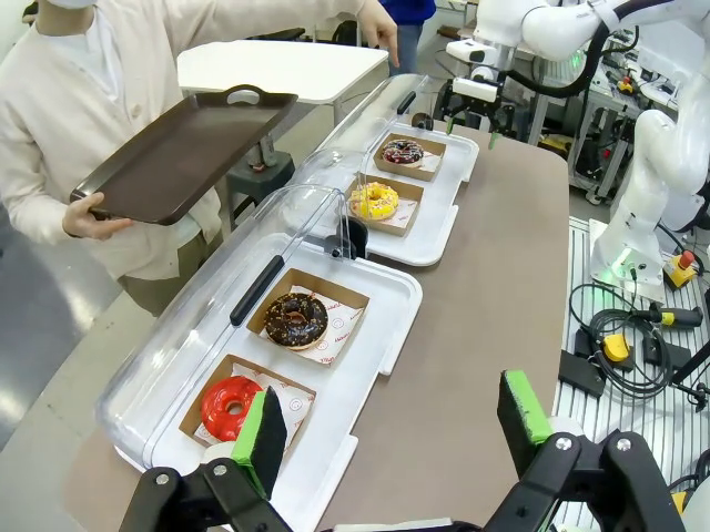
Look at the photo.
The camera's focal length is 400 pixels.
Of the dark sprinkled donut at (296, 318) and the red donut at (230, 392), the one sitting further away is the dark sprinkled donut.
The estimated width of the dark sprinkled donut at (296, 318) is 91 mm.
